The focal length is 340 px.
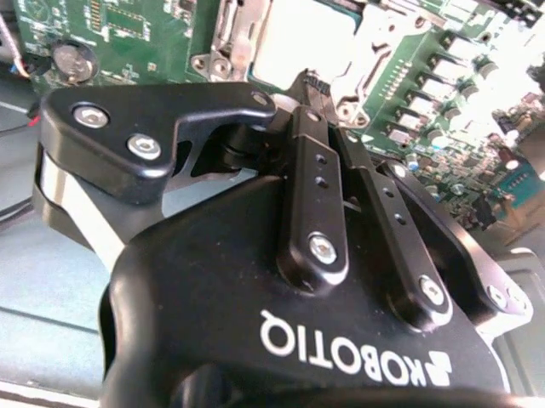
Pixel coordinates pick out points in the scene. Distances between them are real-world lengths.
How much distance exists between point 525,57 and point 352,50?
0.271 ft

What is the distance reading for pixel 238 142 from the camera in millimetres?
107

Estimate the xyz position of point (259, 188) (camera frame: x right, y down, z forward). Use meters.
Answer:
(-0.003, -0.004, 0.080)

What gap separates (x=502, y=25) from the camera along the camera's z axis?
15.2 cm

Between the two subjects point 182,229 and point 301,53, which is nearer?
point 182,229

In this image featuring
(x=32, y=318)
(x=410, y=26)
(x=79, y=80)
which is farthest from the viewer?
(x=79, y=80)

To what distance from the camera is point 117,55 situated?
0.599 ft

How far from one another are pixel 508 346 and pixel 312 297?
16.0 cm

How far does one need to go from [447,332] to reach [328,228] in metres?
0.033

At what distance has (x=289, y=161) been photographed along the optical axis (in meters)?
0.092

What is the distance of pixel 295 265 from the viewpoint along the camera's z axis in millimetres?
61

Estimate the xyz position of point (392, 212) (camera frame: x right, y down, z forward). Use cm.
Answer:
(3.1, 0.2, 8.6)

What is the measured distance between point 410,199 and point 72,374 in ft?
0.447

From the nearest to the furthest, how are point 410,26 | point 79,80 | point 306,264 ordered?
point 306,264, point 410,26, point 79,80

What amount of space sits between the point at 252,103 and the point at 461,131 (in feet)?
0.474

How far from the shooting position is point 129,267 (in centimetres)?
5.4

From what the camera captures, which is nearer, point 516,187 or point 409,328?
point 409,328

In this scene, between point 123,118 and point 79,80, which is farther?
point 79,80

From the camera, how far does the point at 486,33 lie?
0.507ft

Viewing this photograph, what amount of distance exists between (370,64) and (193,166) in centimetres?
11.0

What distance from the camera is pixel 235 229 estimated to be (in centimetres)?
6.7

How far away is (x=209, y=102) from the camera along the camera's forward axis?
0.306 feet

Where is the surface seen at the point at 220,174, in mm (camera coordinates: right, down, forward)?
(-17, -10, 114)
